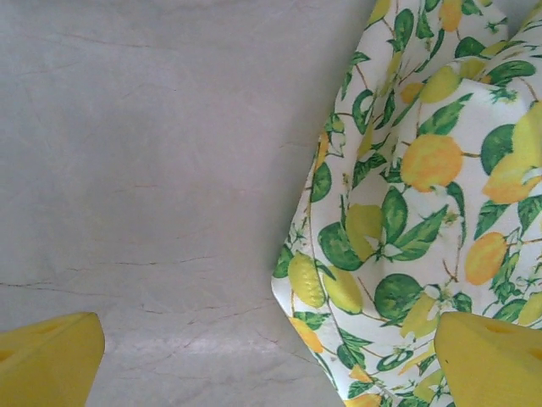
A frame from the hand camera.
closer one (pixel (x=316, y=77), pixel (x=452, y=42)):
Pixel (x=316, y=77).
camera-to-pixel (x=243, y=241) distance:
16.3 centimeters.
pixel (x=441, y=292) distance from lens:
13.3 centimeters.
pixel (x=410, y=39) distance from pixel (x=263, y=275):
14.4 centimeters.
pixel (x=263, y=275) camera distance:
17.1 centimeters.
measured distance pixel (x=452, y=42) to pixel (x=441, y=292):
14.6 centimeters.
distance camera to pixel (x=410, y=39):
17.1 centimeters.
